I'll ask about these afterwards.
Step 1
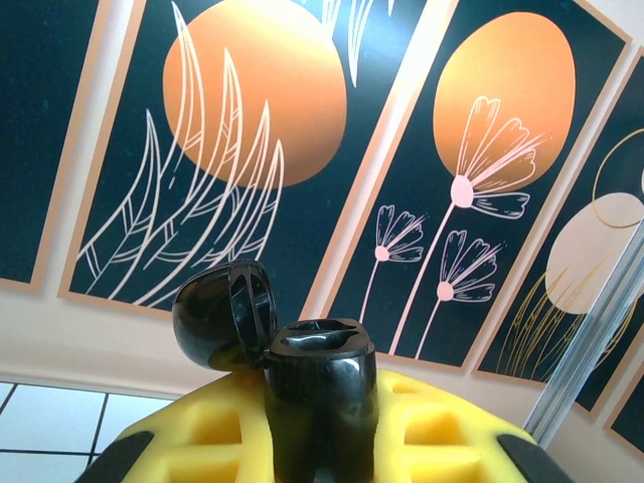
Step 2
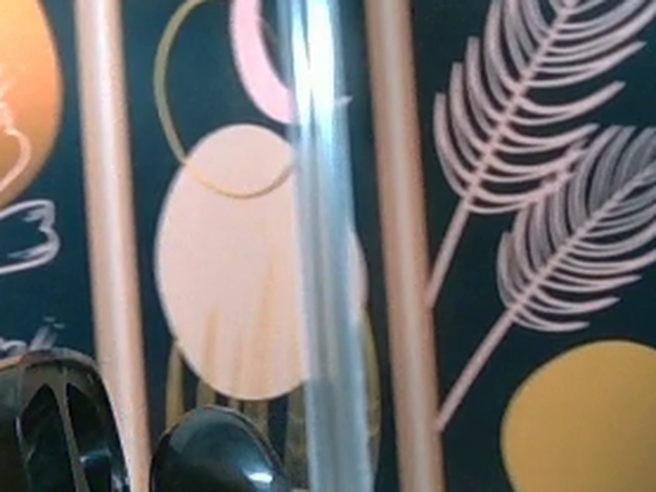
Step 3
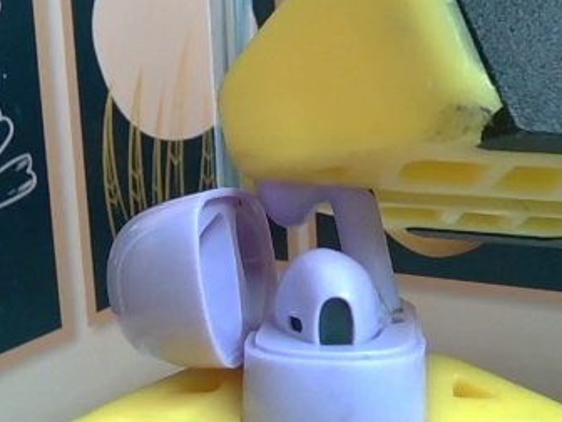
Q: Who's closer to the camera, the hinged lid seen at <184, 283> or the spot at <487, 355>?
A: The closer one is the hinged lid seen at <184, 283>.
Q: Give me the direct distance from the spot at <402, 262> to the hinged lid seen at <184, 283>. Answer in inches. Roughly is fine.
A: Looks like 28 inches.
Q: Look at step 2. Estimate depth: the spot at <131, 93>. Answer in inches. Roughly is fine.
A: 30 inches, roughly.
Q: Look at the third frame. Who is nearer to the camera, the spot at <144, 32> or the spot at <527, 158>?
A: The spot at <527, 158> is the nearer one.
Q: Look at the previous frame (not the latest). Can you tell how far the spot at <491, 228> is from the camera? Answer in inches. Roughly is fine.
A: The depth is 33 inches.
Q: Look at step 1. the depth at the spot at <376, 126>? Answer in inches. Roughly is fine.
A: It's about 22 inches away.
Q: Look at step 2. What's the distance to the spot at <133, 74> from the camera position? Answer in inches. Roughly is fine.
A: The depth is 30 inches.
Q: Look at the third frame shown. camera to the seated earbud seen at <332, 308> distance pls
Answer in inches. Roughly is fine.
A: The seated earbud seen at <332, 308> sits about 3 inches away.
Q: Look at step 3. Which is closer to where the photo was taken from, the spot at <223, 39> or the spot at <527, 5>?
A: Pretty sure it's the spot at <527, 5>.
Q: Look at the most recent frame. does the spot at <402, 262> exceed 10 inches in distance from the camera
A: Yes.
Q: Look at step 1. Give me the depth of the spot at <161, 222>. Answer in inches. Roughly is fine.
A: About 20 inches from the camera.
